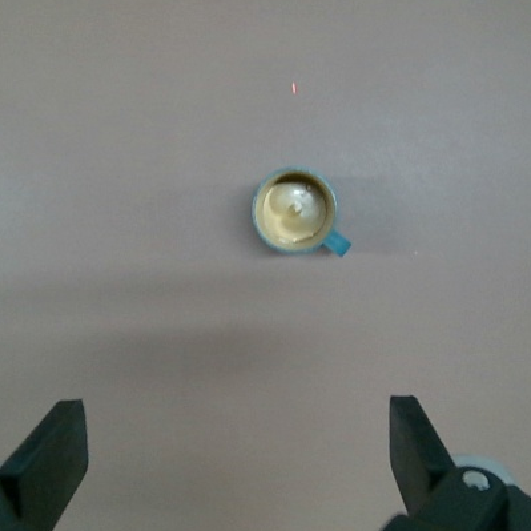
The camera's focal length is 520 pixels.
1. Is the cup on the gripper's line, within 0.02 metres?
nope
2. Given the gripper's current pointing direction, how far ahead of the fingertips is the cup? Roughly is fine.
0.42 metres
